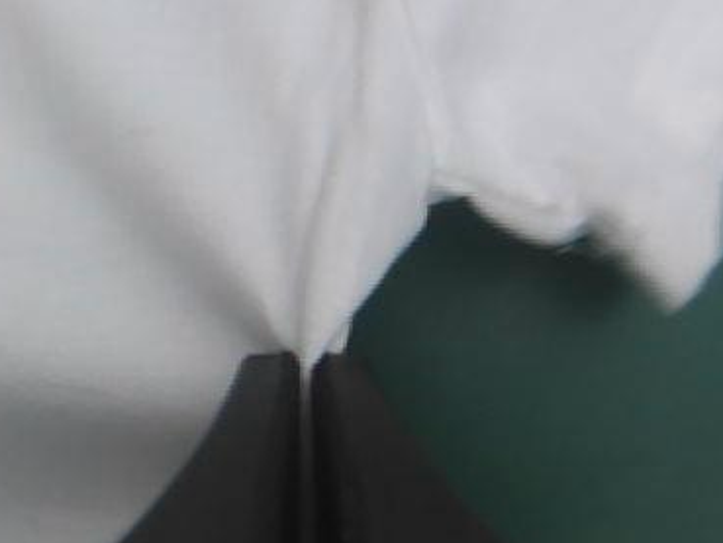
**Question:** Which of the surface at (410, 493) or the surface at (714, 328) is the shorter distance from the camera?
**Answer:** surface at (410, 493)

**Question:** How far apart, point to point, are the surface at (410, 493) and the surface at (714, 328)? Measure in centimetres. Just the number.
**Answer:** 14.5

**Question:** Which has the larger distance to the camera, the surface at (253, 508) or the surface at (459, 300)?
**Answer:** surface at (459, 300)

